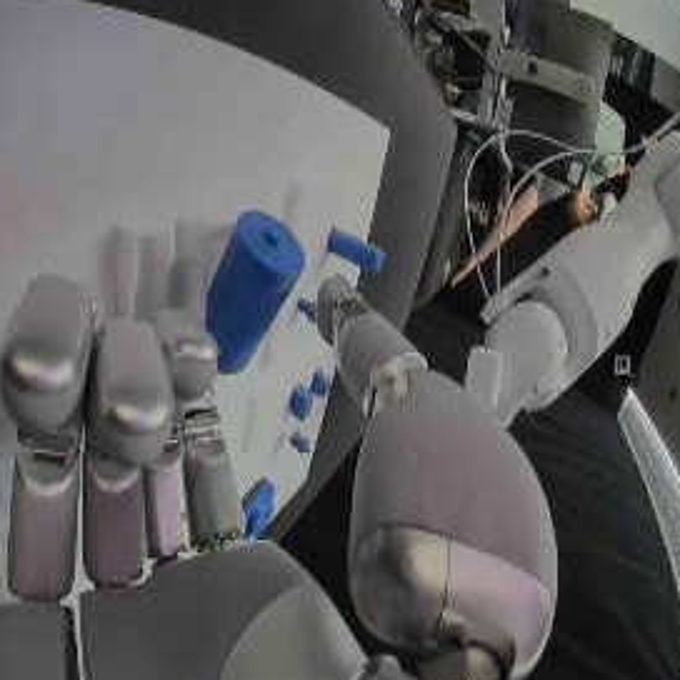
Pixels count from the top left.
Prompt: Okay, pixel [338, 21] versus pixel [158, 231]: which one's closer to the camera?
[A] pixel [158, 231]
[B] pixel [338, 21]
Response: [A]

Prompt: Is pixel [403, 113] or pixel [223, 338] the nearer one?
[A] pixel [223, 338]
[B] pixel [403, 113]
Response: [A]

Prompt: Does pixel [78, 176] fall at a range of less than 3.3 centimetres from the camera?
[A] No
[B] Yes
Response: [A]

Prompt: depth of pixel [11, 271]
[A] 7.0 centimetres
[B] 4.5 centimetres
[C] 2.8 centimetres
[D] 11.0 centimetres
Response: [A]

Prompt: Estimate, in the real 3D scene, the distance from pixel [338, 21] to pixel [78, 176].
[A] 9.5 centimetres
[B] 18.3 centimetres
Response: [B]

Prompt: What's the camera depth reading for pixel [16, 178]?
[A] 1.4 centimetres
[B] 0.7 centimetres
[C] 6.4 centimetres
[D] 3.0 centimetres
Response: [C]

